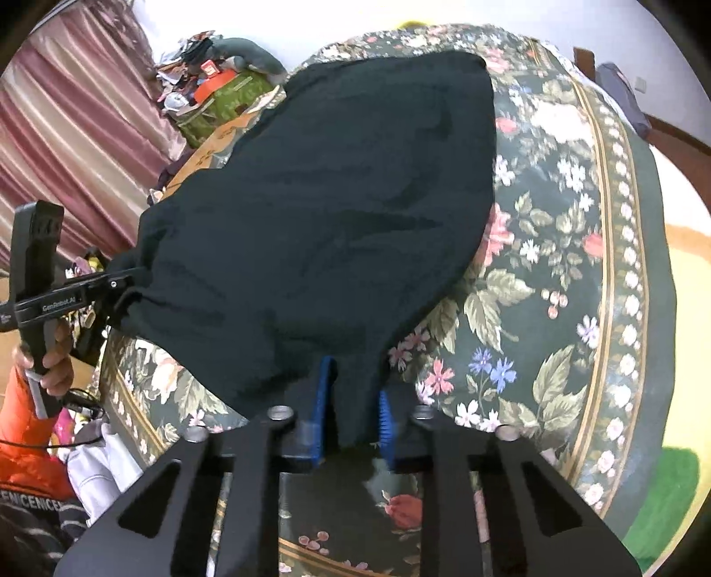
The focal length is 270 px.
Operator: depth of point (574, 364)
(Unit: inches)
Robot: about 4 inches
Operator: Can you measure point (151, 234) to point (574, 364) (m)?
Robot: about 0.35 meters
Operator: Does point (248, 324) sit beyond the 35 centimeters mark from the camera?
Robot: no
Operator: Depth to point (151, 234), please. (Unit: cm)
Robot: about 22 centimeters
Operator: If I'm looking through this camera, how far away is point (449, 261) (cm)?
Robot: about 14 centimeters
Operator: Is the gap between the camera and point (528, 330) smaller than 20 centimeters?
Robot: yes
